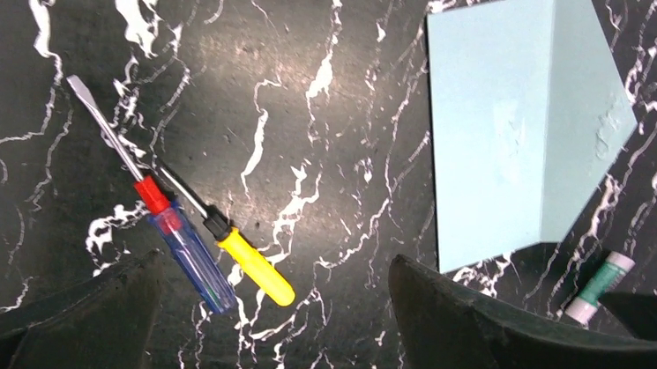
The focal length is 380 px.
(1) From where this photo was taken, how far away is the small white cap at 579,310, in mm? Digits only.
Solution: 402
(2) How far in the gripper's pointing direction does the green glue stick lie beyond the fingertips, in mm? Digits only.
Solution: 127
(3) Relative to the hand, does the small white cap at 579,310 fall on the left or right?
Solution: right
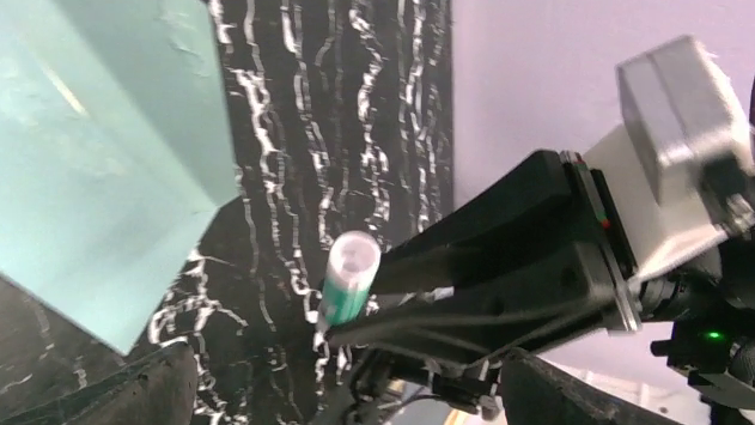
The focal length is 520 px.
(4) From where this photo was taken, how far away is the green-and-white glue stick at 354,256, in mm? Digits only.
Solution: 201
